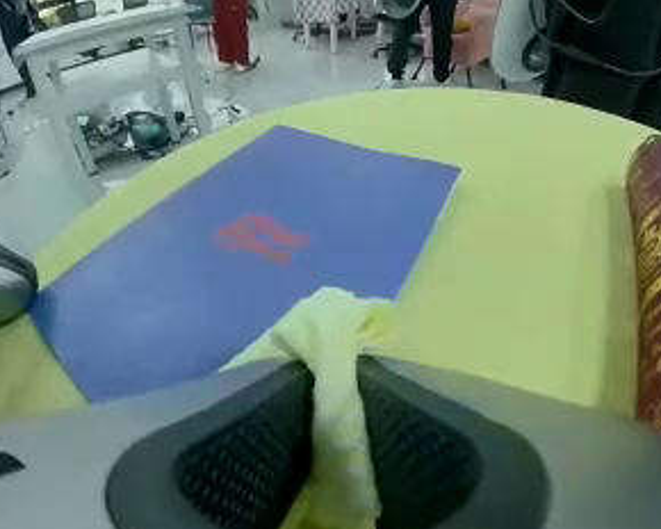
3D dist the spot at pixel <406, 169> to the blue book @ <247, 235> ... 10.7 centimetres
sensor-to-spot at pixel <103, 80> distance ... 108.0 centimetres
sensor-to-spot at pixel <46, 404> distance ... 12.1 centimetres
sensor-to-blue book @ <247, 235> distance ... 18.2 centimetres
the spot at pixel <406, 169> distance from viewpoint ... 20.9 centimetres
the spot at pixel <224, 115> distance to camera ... 221.7 centimetres
